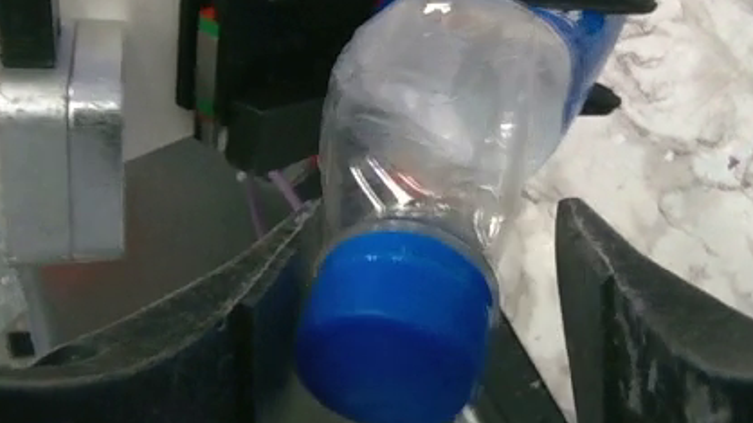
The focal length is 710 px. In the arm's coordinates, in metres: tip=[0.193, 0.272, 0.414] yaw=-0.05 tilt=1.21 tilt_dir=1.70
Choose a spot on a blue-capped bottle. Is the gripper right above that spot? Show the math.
Blue-capped bottle: pixel (460, 85)
Going straight down, the gripper lands at: (448, 209)
Gap right in the picture: about 0.008 m
Gap up in the picture: about 0.023 m
Picture right, in the arm's axes = (cos(yaw), sin(yaw)) = (cos(-0.05), sin(-0.05)) = (0.999, -0.050)
Picture up, in the arm's axes = (-sin(yaw), cos(yaw)) = (0.050, 0.999)
Move = gap right * picture right + gap up * picture up = 0.008 * (0.999, -0.050) + 0.023 * (0.050, 0.999) = (0.009, 0.023) m
New position = tip + move = (0.193, 0.272) + (0.009, 0.023) = (0.202, 0.295) m
Distance to move = sqrt(0.009^2 + 0.023^2) = 0.025 m
Lined up (within 0.02 m)? 0.025 >= 0.02, so no
